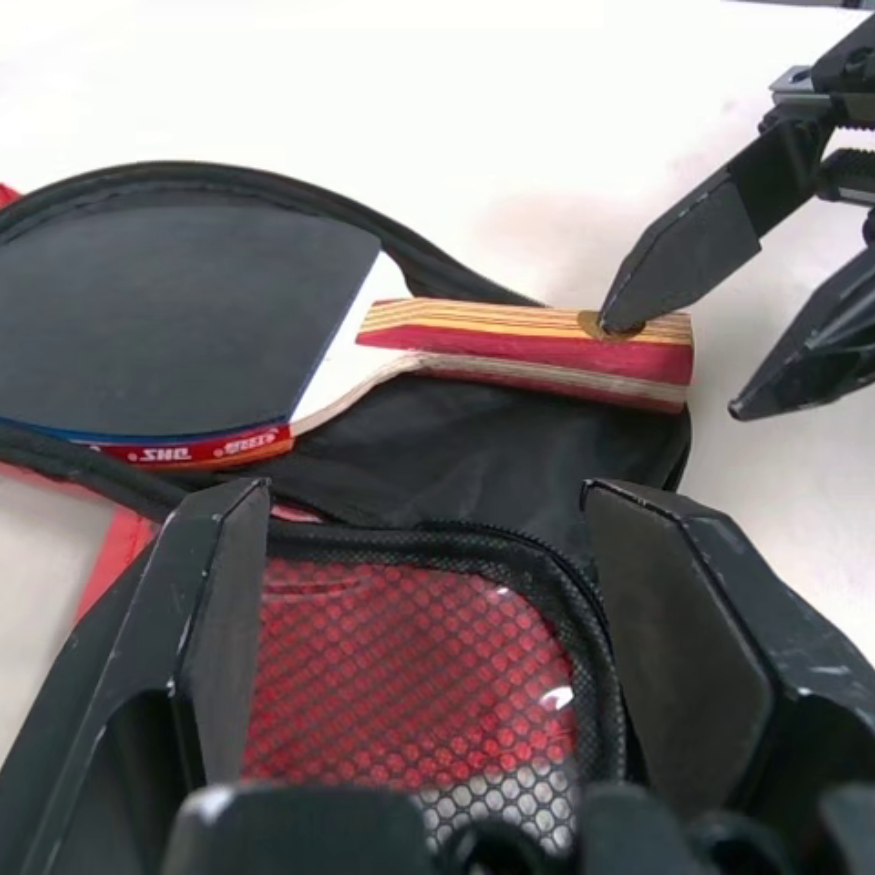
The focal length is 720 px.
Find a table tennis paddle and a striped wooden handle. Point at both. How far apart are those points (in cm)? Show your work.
Table tennis paddle: at (154, 336), depth ≈ 22.1 cm
Striped wooden handle: at (529, 347), depth ≈ 21.4 cm
Gap across the image ≈ 11.4 cm
Depth gap = 22.1 - 21.4 = 0.7 cm
Distance = √(gap across the image² + depth gap²) = √(11.4² + 0.7²) = 11.4 cm
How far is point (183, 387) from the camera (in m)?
0.204
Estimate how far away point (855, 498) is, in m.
0.204
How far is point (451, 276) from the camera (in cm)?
26.9
